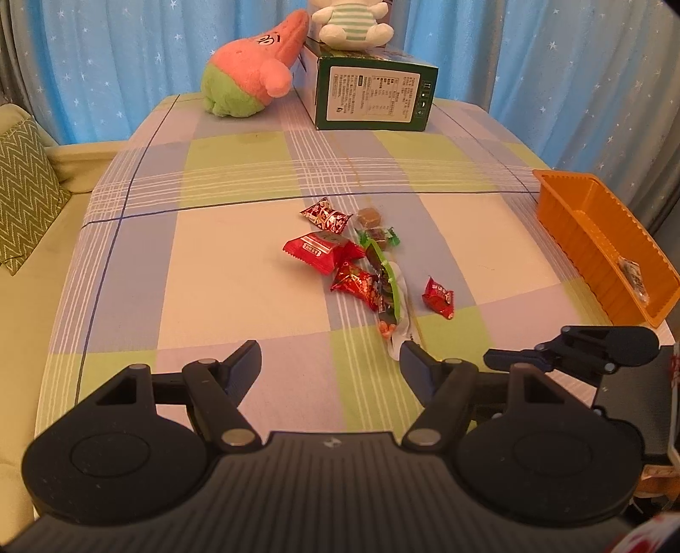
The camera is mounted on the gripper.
<question>Need depth of the spot at pixel (396, 221) from the camera.</question>
<answer>14.1 in</answer>
<question>Compute the depth difference, the spot at pixel (527, 176) minus the spot at pixel (268, 230).</question>
<answer>6.0 in</answer>
<question>If I'm looking through this camera, how far away is the spot at pixel (571, 412)?</question>
<answer>2.2 in</answer>
